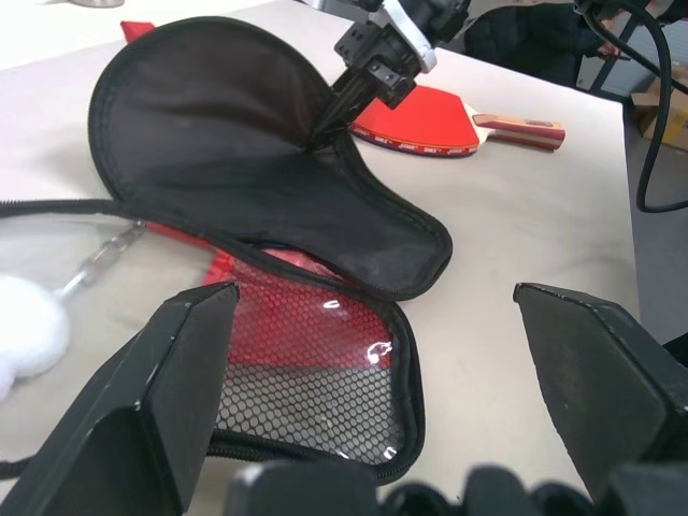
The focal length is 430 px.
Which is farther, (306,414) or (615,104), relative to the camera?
(615,104)

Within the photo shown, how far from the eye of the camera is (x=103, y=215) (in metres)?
0.256

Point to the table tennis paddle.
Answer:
[431,120]

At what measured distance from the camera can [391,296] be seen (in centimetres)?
23.9

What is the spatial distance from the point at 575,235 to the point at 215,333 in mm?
338

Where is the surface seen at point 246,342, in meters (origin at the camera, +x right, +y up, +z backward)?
(-0.046, -0.040, -0.207)

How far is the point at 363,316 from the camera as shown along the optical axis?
237 millimetres

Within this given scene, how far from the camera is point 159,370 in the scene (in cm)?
6.3

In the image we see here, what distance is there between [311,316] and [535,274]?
0.562 ft

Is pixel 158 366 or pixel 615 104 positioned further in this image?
pixel 615 104

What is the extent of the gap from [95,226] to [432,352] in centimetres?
20.9

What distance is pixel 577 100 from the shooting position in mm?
594

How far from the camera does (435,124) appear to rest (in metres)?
0.426

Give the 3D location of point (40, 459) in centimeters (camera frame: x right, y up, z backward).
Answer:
(-3.9, -2.6, -5.4)

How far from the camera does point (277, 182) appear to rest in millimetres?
305

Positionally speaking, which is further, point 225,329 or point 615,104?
point 615,104

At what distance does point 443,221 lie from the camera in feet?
1.069
